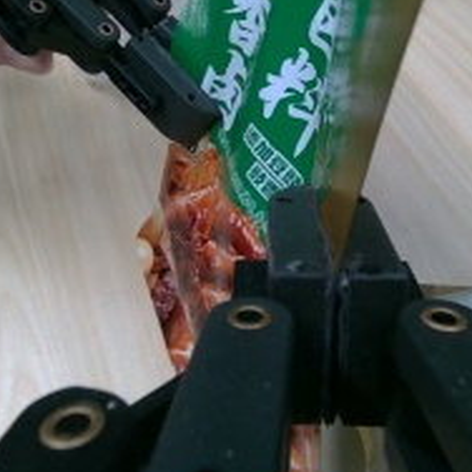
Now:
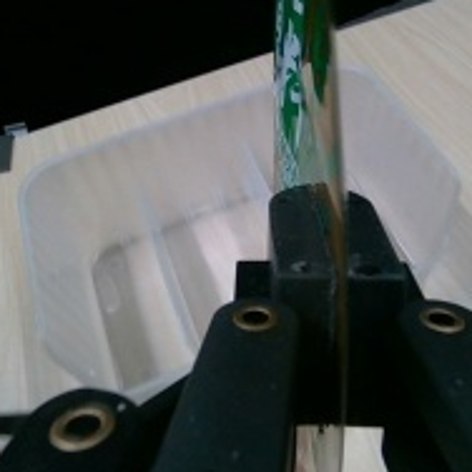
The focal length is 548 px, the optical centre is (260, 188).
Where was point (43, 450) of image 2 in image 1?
on the gripper
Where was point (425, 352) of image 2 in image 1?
on the gripper
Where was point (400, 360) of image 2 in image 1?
on the gripper
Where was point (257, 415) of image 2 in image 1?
on the gripper
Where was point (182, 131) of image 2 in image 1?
out of view
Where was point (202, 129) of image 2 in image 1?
out of view
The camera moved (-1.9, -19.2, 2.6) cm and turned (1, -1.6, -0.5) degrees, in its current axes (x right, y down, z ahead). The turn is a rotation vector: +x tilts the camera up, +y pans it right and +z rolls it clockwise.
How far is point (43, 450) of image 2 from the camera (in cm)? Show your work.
Match in image 1: it moves with the camera, so can't triangulate
Depth by eye ≈ 5.3 cm
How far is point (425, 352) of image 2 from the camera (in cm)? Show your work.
Match in image 1: it moves with the camera, so can't triangulate
Depth by eye ≈ 6.4 cm
